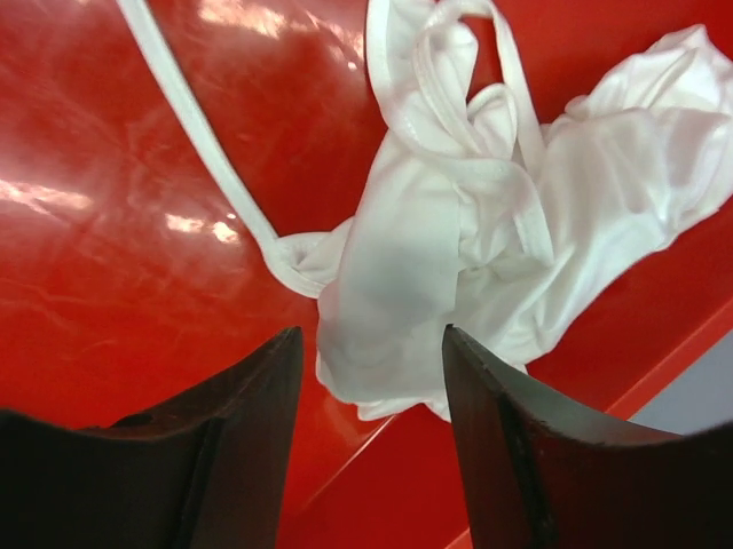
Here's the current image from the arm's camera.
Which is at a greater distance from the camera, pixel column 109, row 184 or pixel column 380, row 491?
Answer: Pixel column 380, row 491
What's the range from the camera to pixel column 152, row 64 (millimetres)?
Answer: 153 mm
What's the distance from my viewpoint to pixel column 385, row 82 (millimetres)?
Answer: 161 mm
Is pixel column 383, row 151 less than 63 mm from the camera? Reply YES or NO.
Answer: NO
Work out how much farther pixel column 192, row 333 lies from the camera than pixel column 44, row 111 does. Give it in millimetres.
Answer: 46 mm
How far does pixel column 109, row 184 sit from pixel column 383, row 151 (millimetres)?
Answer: 104 mm
